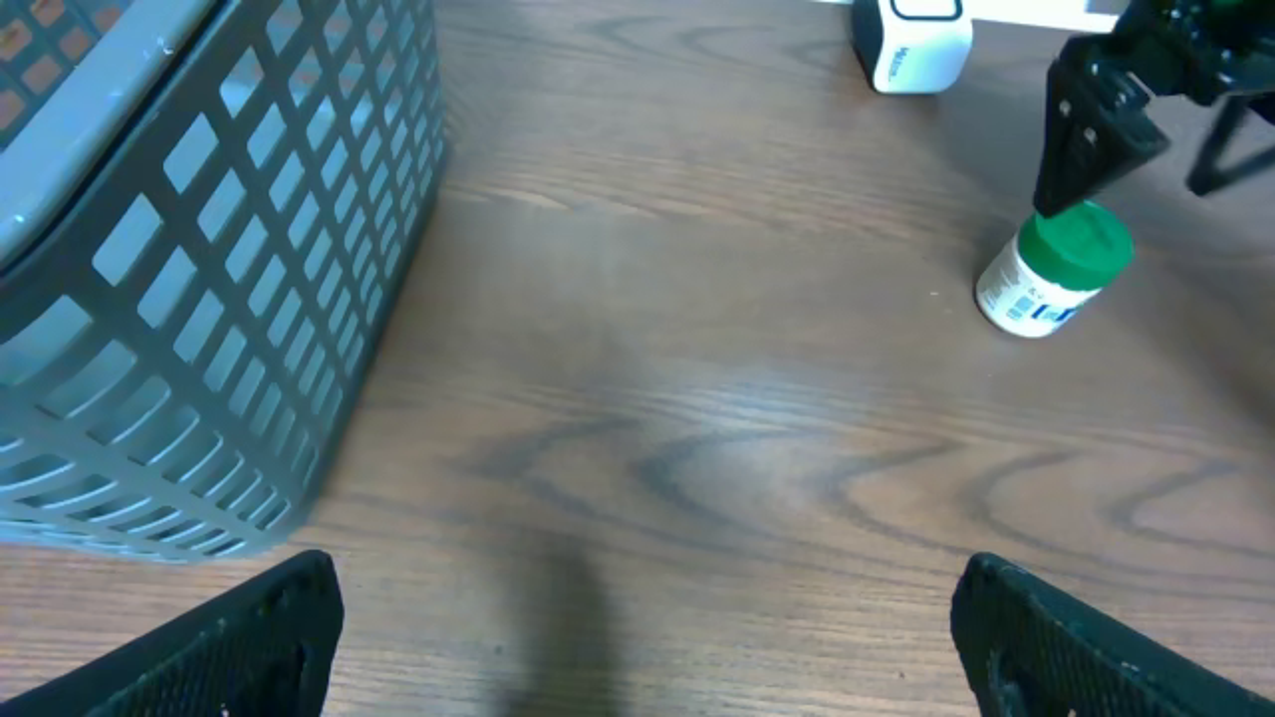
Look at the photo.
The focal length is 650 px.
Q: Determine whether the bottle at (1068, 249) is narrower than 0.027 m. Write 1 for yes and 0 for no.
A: 0
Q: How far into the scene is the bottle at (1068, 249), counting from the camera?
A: It's roughly 0.421 m from the lens.
